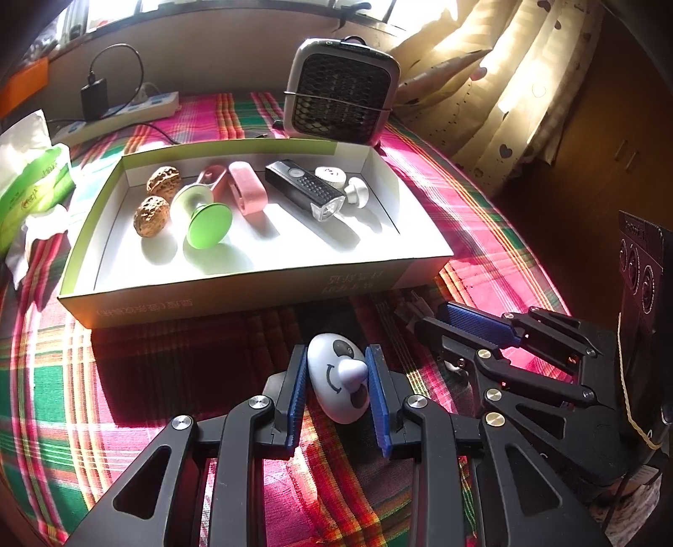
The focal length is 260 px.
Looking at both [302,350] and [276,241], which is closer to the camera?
[302,350]

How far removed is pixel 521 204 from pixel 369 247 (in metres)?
0.90

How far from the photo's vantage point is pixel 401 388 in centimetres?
8.7

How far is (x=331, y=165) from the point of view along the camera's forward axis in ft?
0.77

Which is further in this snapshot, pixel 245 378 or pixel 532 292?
pixel 532 292

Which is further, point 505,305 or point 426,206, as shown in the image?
point 426,206

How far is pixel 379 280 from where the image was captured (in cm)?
15.5

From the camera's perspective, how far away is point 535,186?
26.47 inches

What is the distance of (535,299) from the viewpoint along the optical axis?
22.5 centimetres

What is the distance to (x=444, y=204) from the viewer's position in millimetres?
274

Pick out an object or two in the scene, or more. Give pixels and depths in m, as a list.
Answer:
- box (236,301): 0.128 m
- white toy (338,381): 0.104 m

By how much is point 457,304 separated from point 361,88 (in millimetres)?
231

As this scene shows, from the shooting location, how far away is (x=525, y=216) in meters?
0.74

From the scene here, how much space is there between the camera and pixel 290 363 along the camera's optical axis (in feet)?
0.34

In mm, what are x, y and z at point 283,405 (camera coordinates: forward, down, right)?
(78, 39, -17)

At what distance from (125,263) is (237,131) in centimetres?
21.6

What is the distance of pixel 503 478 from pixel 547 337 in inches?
4.29

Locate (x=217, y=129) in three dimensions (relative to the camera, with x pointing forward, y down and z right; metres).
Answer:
(0.260, -0.198, -0.149)
